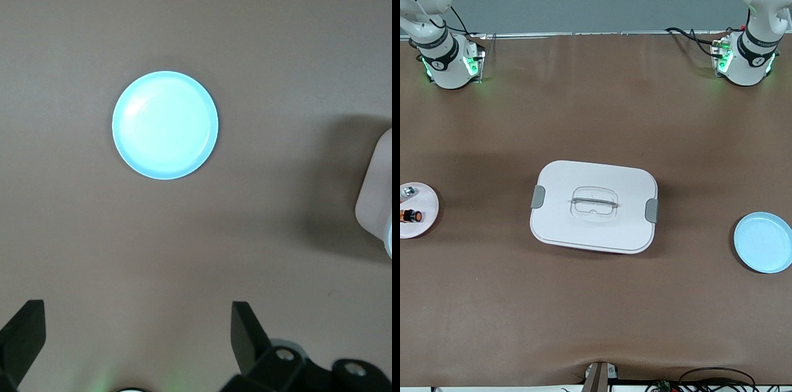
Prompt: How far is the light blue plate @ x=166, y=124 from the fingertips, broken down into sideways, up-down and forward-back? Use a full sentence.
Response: My fingers reach the light blue plate @ x=166, y=124 once I move 2.6 centimeters right, 15.9 centimeters up and 41.1 centimeters forward.

